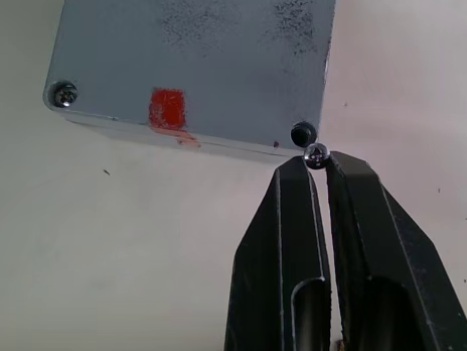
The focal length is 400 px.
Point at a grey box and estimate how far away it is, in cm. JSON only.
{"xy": [194, 33], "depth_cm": 11.6}
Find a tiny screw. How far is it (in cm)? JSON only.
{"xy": [315, 154], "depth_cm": 10.6}
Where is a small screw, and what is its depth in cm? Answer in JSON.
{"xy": [64, 94], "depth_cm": 11.0}
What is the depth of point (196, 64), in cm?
11.5
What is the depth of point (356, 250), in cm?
6.6
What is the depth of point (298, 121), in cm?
11.7
